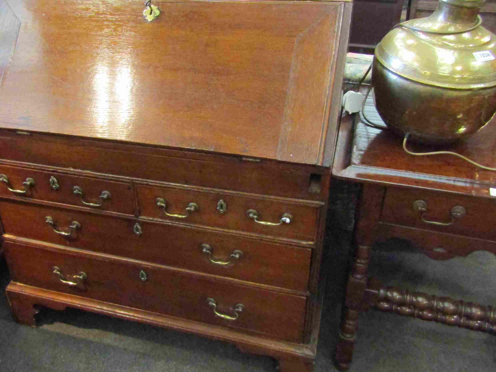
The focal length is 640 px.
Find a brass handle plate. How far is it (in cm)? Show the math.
Location: (424, 210)
Edges: (413, 209), (464, 215)
Span in the image = √((464 − 413)² + (215 − 209)²) = 51 px
Physical span ≈ 11.7 cm
Distance from the camera = focal length × physical span / span in the image = 640 × 11.7 / 51 = 146.8 cm
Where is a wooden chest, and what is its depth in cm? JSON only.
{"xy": [165, 150], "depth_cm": 152.1}
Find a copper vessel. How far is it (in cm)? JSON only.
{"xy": [442, 68], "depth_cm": 135.8}
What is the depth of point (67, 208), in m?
1.758
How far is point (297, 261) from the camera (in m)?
1.613
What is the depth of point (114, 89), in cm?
157.4
